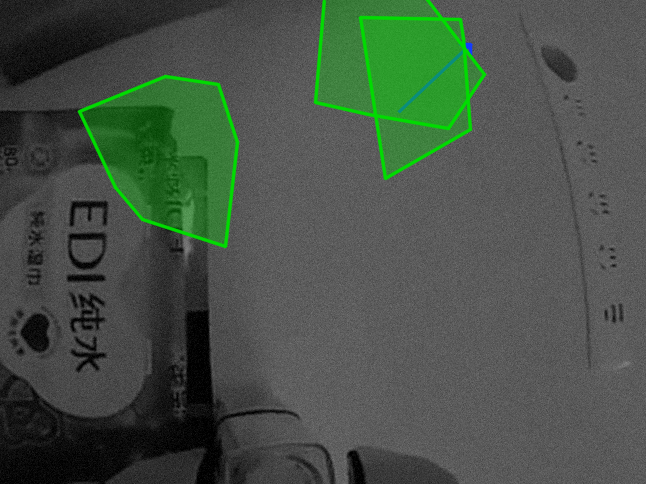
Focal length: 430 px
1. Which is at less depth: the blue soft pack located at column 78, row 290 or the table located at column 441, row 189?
blue soft pack
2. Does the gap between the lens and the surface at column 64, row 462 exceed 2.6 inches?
Yes
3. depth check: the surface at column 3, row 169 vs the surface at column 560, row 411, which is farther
surface at column 560, row 411
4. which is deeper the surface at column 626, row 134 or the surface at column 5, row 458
surface at column 626, row 134
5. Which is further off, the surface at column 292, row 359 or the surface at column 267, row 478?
surface at column 292, row 359
